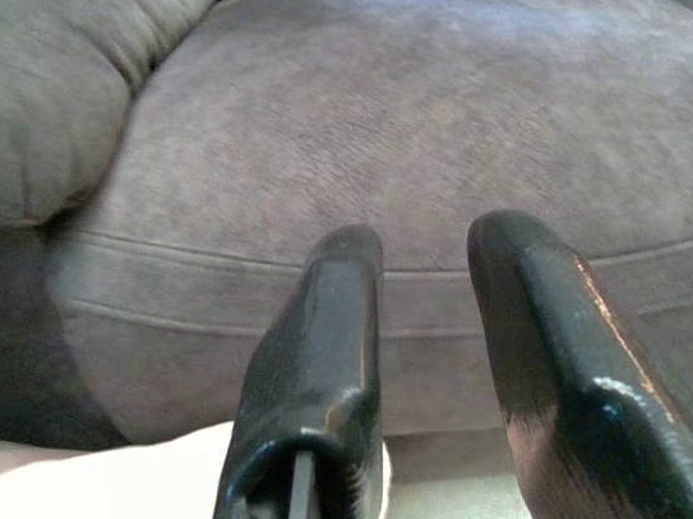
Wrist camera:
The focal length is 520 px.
In this picture, how far from the camera is the point at (615, 248), in centimeters? Leave out the unit. 29.2
What is the distance between the camera and the point at (165, 207), in centimeters? Leave out the unit. 28.4
Locate the seat cushion with one point. (429, 129)
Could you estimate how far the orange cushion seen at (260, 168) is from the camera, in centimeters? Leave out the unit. orange cushion not found
